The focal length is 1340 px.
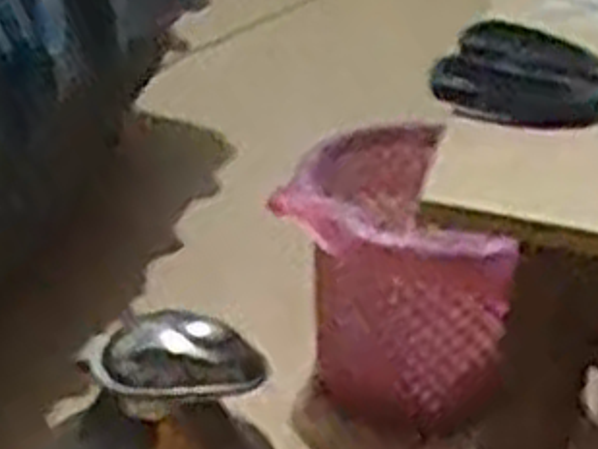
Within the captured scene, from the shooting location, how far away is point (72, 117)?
61.15 inches

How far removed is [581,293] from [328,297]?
54.4 cm

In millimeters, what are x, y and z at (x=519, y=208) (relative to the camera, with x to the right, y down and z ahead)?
(95, -7, 579)

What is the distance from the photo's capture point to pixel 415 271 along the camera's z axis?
3.791 ft

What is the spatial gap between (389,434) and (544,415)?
0.509 metres

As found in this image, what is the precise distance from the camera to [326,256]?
3.898ft

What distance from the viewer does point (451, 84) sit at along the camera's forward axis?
2.219 ft

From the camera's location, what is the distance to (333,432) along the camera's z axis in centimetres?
123.5

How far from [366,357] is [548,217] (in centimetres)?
64.1

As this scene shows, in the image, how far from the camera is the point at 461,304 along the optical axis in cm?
115.0

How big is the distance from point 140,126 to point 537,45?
1036 mm

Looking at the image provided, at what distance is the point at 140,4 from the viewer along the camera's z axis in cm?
150.9

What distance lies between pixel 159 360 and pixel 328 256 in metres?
0.471

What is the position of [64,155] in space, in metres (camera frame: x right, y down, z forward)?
(-0.278, -0.082, 1.577)

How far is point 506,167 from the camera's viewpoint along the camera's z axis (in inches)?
23.97

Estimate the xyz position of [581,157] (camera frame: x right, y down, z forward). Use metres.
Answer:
(0.130, -0.031, 0.619)

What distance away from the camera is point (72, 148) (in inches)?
62.11
